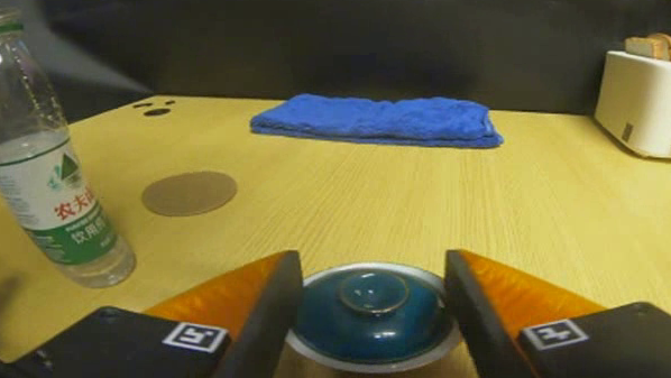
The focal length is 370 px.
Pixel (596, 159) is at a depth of 0.385 meters.
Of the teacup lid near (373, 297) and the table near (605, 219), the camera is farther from the table.
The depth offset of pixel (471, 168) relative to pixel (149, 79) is -0.329 meters.
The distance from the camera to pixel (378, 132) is 0.502 meters.
